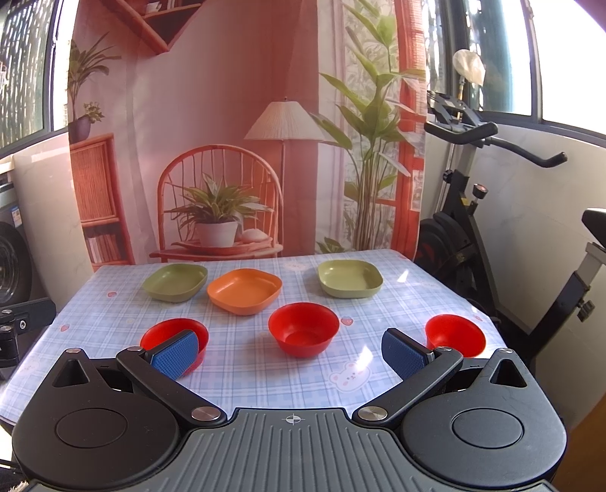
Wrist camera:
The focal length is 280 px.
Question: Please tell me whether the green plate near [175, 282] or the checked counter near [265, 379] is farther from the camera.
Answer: the green plate

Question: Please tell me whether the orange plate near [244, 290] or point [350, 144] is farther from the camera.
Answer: point [350, 144]

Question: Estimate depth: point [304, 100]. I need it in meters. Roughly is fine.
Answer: 0.76m

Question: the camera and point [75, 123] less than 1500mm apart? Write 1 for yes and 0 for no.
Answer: 1

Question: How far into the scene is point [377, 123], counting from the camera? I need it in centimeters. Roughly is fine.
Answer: 82cm

